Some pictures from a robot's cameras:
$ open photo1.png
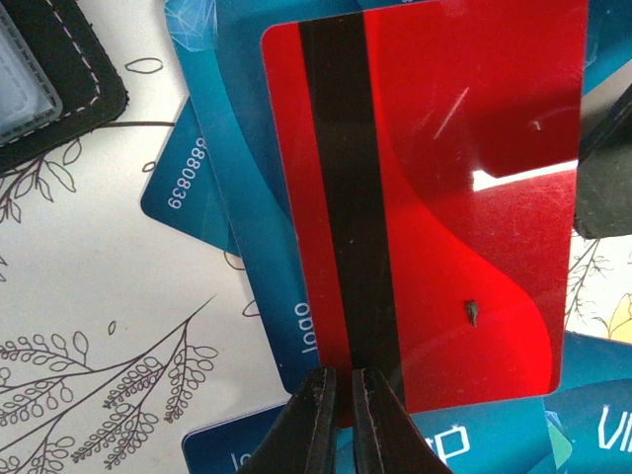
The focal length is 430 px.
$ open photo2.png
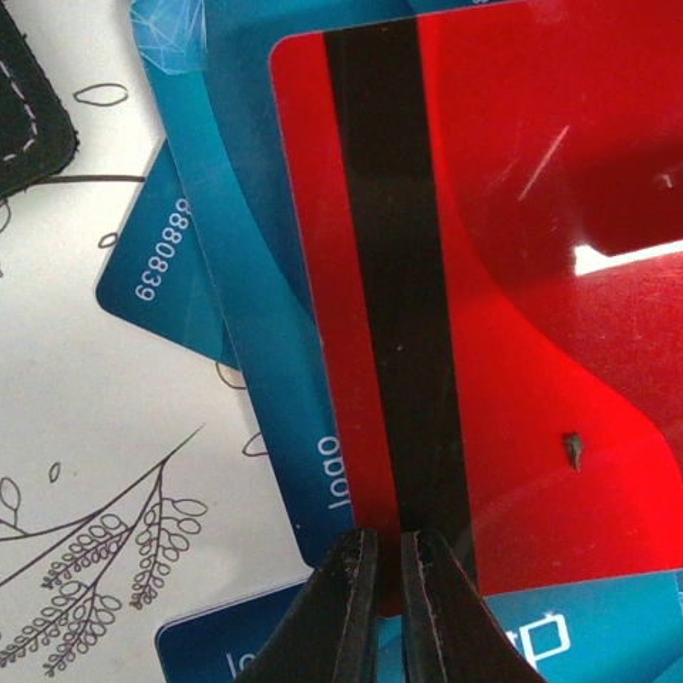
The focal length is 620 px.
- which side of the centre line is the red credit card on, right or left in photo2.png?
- Right.
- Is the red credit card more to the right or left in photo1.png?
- Right.
